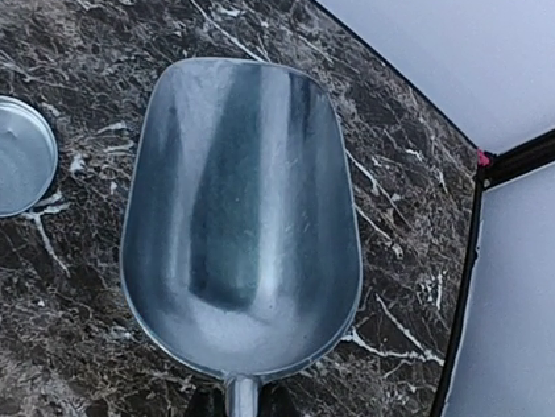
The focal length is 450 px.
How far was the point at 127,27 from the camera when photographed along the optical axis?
34.6cm

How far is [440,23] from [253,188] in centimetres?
44.2

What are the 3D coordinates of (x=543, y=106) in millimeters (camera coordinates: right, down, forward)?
(351, -125, 512)

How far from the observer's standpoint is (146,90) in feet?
1.114

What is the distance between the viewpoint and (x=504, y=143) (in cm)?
58.8

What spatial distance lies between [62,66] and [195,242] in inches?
9.99

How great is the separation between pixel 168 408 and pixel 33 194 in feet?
0.557

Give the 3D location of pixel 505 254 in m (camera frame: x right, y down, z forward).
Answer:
(0.295, 0.062, 0.533)

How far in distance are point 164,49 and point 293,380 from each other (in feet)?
0.956

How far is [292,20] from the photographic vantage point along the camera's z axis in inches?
17.95

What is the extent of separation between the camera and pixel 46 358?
0.248 metres

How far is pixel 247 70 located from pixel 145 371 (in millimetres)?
216

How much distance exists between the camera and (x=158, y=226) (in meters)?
0.123

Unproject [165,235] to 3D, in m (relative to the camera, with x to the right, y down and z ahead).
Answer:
(-0.031, 0.008, 0.123)

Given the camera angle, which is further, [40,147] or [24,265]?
[40,147]

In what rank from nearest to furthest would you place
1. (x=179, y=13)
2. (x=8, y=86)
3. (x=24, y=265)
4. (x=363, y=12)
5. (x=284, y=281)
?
(x=284, y=281), (x=24, y=265), (x=8, y=86), (x=179, y=13), (x=363, y=12)

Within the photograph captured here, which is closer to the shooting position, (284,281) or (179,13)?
(284,281)

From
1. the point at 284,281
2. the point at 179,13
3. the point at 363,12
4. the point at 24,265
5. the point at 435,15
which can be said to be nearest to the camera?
the point at 284,281

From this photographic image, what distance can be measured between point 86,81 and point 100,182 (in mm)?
83

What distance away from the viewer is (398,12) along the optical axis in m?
0.486

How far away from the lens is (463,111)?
57.0 centimetres

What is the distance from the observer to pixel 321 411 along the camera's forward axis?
0.340 meters

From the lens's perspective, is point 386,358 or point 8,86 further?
point 386,358
